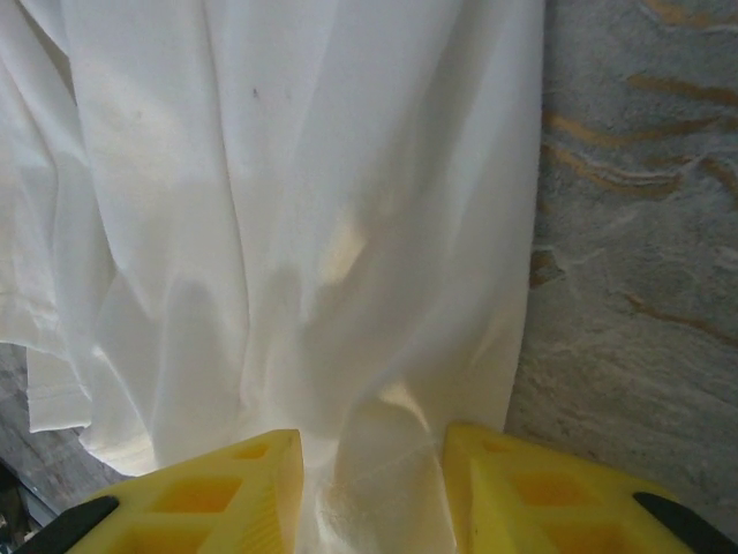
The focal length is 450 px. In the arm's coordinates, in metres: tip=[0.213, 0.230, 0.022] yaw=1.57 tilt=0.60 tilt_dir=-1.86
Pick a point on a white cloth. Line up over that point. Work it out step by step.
White cloth: pixel (290, 208)
Where the gripper would land: (375, 448)
Offset right in the picture ≈ -0.018 m
Offset up in the picture ≈ 0.048 m
Picture right, in the arm's axes = (cos(yaw), sin(yaw)) = (cos(1.57), sin(1.57)) = (0.001, 1.000)
Picture up, in the arm's axes = (-sin(yaw), cos(yaw)) = (-1.000, 0.001)
Move = offset right × picture right + offset up × picture up = -0.018 × (0.001, 1.000) + 0.048 × (-1.000, 0.001) = (-0.048, -0.018) m
Target = tip + move = (0.213, 0.230) + (-0.048, -0.018) = (0.165, 0.212) m
Length of the move = √((-0.048)² + (-0.018)²) = 0.051 m
Already lined up (within 0.02 m)? 0.051 ≥ 0.02, so no
